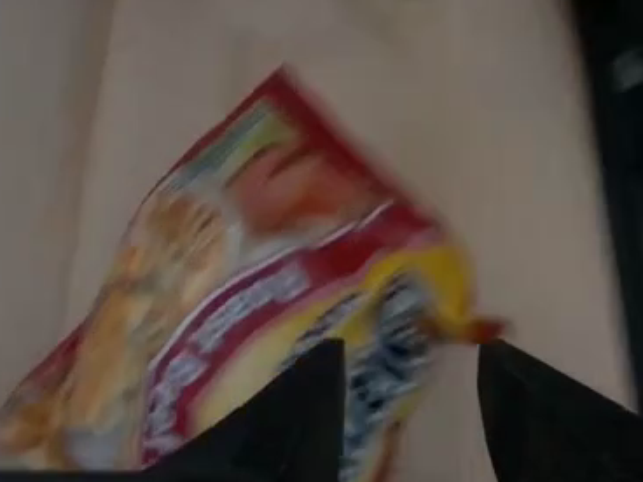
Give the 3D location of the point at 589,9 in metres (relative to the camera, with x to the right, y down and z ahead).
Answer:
(0.119, -0.102, 0.245)

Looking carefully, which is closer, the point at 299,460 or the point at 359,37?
the point at 299,460

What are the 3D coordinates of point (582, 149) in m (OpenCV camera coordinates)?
(0.106, -0.037, 0.223)

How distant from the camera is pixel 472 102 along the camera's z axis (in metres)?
0.228

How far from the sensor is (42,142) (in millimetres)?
210

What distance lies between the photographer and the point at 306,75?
8.95 inches

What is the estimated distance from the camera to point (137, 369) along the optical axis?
0.144 m

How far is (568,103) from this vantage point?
23.1 centimetres

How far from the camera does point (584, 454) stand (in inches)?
2.46

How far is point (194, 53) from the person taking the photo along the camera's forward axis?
0.228 metres

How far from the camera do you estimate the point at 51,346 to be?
18.3cm

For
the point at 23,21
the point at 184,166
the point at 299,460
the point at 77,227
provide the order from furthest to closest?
the point at 23,21 > the point at 77,227 > the point at 184,166 > the point at 299,460

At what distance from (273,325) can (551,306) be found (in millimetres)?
110

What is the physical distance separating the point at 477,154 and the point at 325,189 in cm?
8.7

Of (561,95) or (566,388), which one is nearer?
(566,388)

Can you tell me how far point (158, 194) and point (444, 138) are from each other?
0.113 metres

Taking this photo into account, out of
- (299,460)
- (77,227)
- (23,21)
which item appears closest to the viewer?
(299,460)

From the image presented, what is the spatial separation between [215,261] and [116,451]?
0.053 meters

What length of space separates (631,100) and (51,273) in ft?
0.761

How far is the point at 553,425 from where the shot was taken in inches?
2.77

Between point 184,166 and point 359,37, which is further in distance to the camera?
point 359,37

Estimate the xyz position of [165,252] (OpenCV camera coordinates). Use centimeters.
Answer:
(-4.1, 0.3, 15.5)
